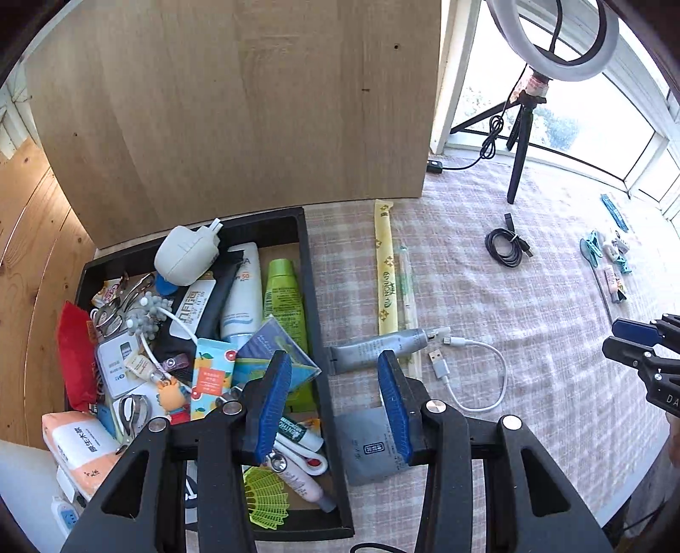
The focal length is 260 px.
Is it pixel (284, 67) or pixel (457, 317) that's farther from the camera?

Pixel (457, 317).

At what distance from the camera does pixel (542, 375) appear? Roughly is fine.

About 23 centimetres.

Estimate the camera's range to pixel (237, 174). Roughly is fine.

About 28 centimetres.

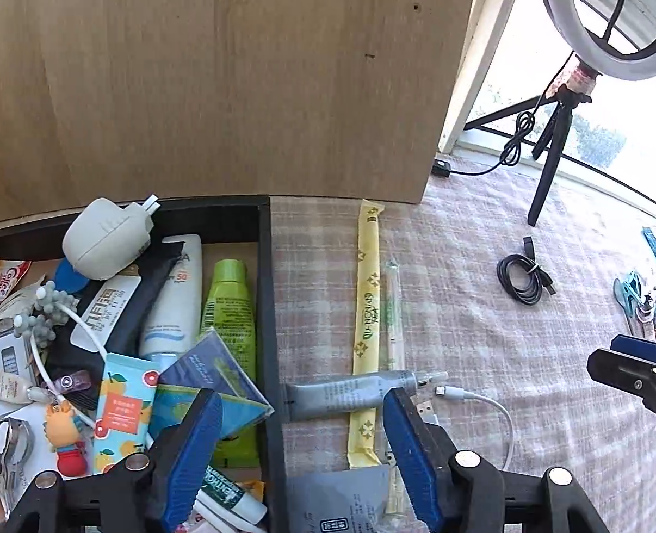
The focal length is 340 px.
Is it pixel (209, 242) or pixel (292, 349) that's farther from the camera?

Pixel (209, 242).

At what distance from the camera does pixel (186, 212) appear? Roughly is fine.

About 26 centimetres.

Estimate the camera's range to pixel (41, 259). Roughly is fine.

About 25 centimetres.

